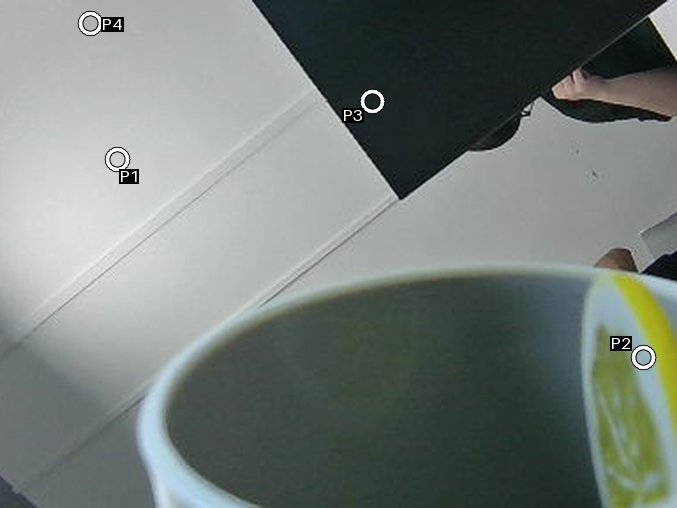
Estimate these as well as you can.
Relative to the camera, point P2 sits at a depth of 0.12 m.
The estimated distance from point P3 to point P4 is 2.16 m.
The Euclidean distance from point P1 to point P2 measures 2.78 m.
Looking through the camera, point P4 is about 2.64 m away.
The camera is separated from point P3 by 0.73 m.
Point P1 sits 2.77 m from the camera.
